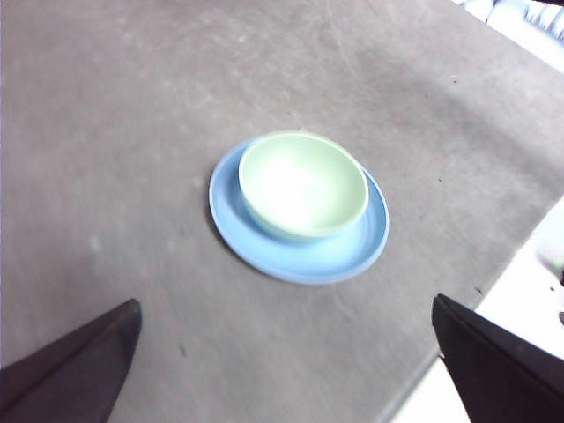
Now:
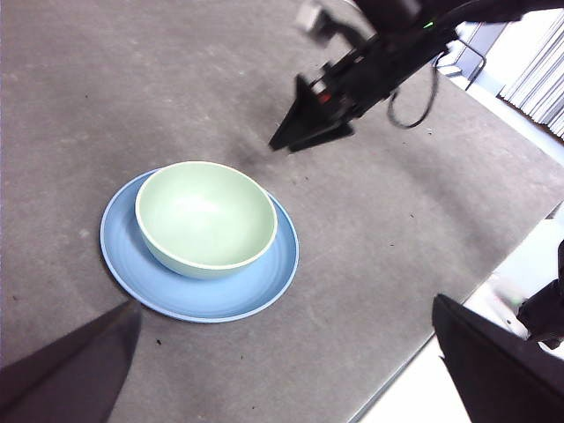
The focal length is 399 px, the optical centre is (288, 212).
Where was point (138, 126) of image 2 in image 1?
[137, 116]
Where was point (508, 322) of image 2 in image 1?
[552, 288]
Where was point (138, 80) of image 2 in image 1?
[131, 63]
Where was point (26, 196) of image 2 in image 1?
[29, 210]
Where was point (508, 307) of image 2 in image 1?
[552, 271]
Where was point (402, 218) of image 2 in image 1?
[429, 185]
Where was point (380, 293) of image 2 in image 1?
[410, 272]
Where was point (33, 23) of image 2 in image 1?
[14, 13]
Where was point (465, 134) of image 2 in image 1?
[494, 77]
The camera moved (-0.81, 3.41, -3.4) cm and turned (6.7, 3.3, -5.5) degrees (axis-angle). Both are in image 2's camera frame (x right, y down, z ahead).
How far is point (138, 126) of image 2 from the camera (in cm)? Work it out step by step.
Same point in image 1: (137, 116)
Lens distortion: small
Corrected for the turn = (137, 116) rotated by (-6.7, -3.3, 5.5) degrees = (122, 148)
Parallax in y = 148 - 126 = 22 px
Pixels from centre = 148 - 212 = -64 px
Depth = (focal length · move down - pixels from centre · move ahead) / parallax = (399 · 3.41 - (-64) · (-3.4)) / 22 = (1360.59 - 217.6) / 22 = 1142.99 / 22 = 52.0 cm
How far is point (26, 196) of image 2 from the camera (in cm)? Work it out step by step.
Same point in image 1: (29, 210)
Lens distortion: small
Corrected for the turn = (29, 210) rotated by (-6.7, -3.3, 5.5) degrees = (-7, 231)
Parallax in y = 231 - 196 = 35 px
Pixels from centre = 231 - 212 = 19 px
Depth = (focal length · move down - pixels from centre · move ahead) / parallax = (399 · 3.41 - 19 · (-3.4)) / 35 = (1360.59 - (-64.6)) / 35 = 1425.19 / 35 = 40.7 cm
